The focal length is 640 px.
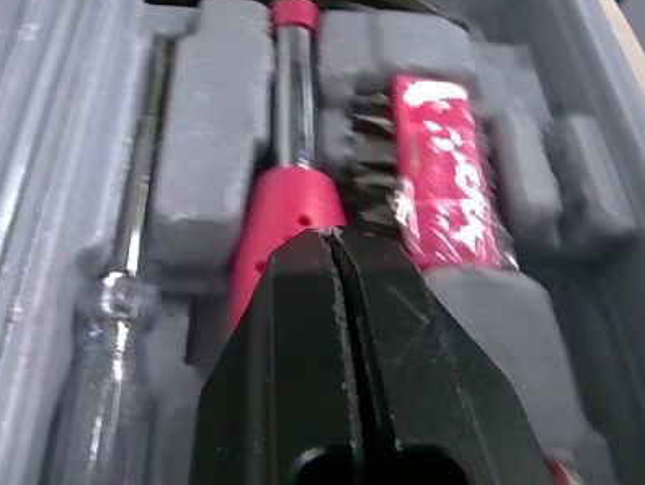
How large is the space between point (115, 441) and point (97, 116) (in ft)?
0.198

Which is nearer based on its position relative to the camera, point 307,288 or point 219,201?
point 307,288

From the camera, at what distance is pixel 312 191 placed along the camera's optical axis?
117mm

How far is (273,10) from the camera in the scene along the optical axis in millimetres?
145

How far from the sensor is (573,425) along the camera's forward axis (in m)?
0.104

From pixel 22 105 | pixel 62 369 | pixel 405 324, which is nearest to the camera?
pixel 405 324

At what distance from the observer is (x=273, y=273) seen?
0.084m

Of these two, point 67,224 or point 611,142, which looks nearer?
point 67,224

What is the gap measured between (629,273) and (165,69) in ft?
0.327

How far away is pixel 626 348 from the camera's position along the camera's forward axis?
12.0 cm

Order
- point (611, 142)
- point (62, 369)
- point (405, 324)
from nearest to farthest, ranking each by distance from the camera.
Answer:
point (405, 324), point (62, 369), point (611, 142)

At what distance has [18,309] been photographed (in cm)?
9.6

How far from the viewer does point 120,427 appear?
96mm

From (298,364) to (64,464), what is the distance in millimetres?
46

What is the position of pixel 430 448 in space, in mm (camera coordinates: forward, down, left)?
(59, 18, -9)

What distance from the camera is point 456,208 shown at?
11.9cm

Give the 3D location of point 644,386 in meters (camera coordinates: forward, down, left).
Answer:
(0.116, 0.024, -0.054)

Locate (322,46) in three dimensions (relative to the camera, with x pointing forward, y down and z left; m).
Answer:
(0.142, -0.044, 0.000)

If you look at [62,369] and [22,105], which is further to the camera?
[22,105]

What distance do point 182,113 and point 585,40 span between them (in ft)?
0.308

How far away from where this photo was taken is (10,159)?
110 millimetres

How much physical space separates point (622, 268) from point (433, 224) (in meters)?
0.038

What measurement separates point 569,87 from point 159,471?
0.118 m
